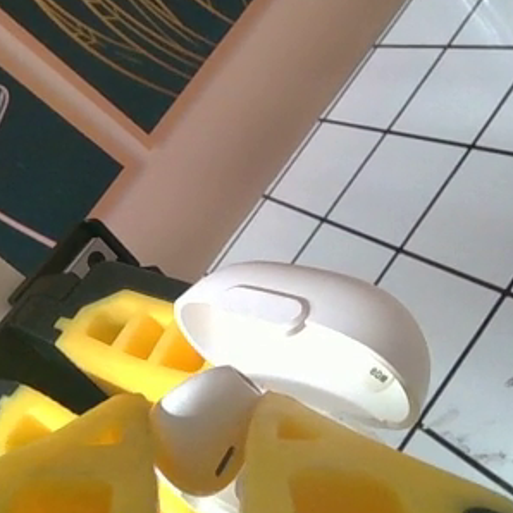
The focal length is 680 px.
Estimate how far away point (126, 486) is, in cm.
6.8
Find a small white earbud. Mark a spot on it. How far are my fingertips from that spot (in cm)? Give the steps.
Where the fingertips would meet: pixel (202, 438), depth ≈ 9.3 cm
Small white earbud: pixel (200, 420), depth ≈ 8.9 cm
Ahead = object depth - fingertip depth = 8.9 - 9.3 = -0.4 cm
Right of the fingertips ≈ 0.0 cm
Down from the fingertips ≈ -0.4 cm
Total distance = √(ahead² + right² + down²) = √((-0.4)² + 0.0² + (-0.4)²) = 0.6 cm
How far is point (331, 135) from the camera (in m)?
0.681
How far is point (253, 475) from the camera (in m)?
0.070
